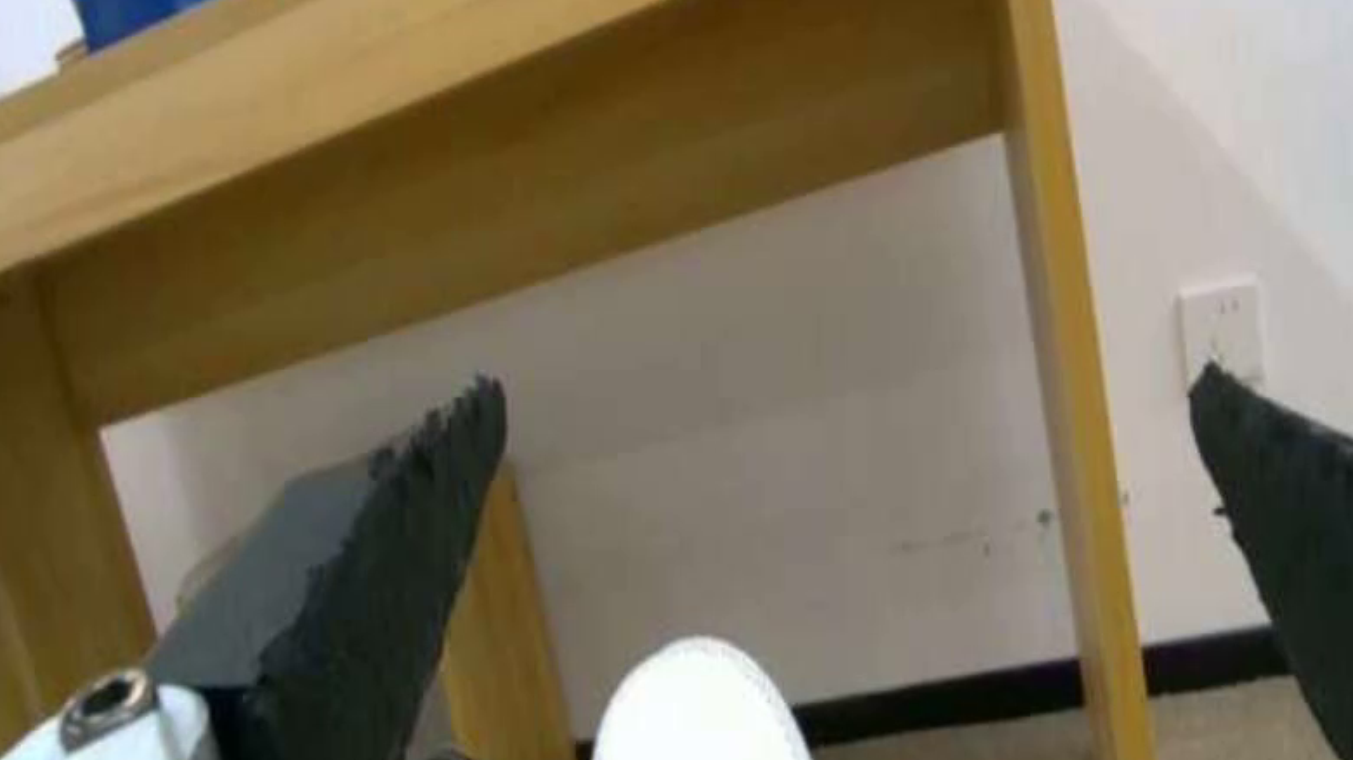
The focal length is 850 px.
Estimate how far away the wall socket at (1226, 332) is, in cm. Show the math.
Actual size ≈ 9.6 cm
Edges: (1176, 335), (1261, 330)
Size in the image = √((1261 − 1176)² + (335 − 330)²) = 85 px
Depth = focal length × actual size / size in the image = 850 × 9.6 / 85 = 96.0 cm
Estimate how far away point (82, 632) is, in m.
1.202
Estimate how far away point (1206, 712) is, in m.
1.033
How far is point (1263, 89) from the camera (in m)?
0.959
